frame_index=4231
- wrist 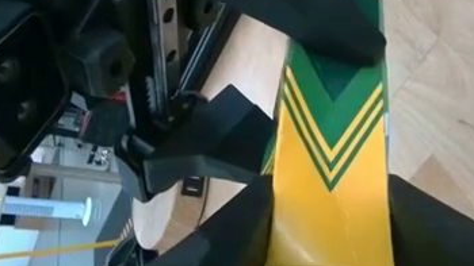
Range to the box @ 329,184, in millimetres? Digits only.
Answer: 94
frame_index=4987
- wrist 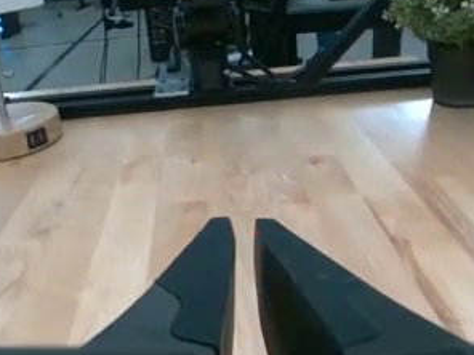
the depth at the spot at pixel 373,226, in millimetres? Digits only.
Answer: 432
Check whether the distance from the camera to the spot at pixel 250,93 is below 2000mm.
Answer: Yes.
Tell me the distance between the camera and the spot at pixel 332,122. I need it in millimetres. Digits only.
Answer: 649
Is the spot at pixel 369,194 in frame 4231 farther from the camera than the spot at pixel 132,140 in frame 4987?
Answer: No.
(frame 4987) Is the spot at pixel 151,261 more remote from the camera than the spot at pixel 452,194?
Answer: No.
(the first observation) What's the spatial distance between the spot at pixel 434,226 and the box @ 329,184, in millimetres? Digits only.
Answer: 25
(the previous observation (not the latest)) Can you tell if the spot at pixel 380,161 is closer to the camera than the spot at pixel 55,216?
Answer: Yes.
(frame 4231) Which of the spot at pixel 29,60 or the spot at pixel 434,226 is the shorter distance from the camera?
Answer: spot at pixel 434,226
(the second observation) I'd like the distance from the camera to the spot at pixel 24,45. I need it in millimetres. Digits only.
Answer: 4886
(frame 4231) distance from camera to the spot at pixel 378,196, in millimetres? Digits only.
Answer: 91
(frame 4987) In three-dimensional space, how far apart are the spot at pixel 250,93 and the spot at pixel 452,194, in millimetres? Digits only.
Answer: 348
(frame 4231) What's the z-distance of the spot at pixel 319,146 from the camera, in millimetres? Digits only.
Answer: 101
